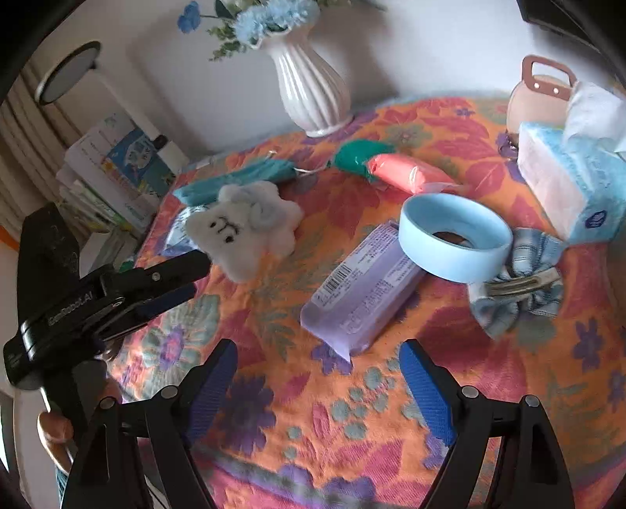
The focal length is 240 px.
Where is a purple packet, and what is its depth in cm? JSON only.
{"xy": [364, 298], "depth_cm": 12.8}
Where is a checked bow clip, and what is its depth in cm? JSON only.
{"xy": [520, 290], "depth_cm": 9.3}
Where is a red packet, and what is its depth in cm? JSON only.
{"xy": [407, 176], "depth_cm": 15.3}
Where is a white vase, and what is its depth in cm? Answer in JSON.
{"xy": [309, 86], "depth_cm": 24.3}
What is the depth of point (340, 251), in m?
0.175
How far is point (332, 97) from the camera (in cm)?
25.6
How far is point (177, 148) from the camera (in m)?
0.442
